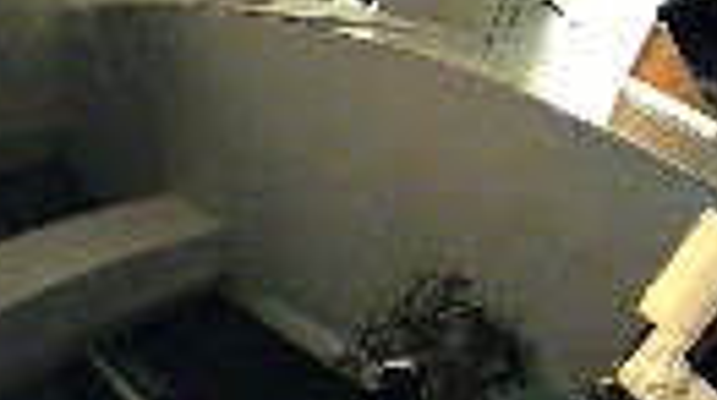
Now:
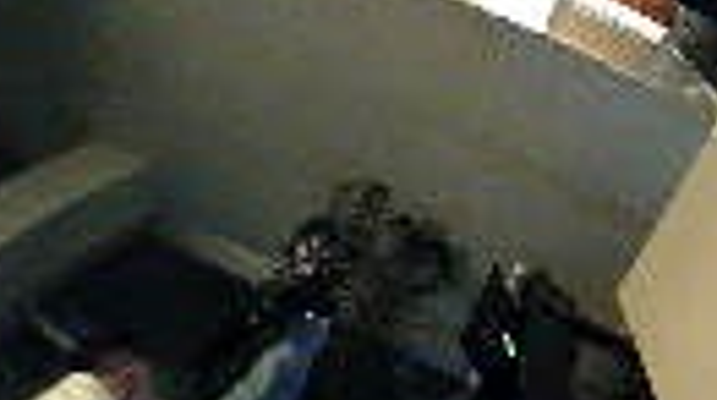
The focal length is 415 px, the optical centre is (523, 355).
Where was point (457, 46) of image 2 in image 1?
[539, 144]
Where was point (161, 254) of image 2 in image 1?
[227, 315]
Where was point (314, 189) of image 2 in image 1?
[389, 270]
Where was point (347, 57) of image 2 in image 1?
[430, 147]
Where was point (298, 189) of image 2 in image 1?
[372, 269]
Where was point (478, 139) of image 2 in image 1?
[555, 237]
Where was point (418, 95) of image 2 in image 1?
[498, 190]
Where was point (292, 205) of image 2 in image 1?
[366, 285]
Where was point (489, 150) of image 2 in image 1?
[565, 248]
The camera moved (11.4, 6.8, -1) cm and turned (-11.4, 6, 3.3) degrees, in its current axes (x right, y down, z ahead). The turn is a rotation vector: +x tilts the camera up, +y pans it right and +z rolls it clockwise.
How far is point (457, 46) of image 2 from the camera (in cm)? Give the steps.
Match in image 1: (539, 144)
Lens distortion: too large to triangulate
Depth by eye ~ 143.8 cm
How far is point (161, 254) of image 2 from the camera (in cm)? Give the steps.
Match in image 1: (227, 315)
Lens distortion: too large to triangulate
Depth by eye ~ 220.5 cm
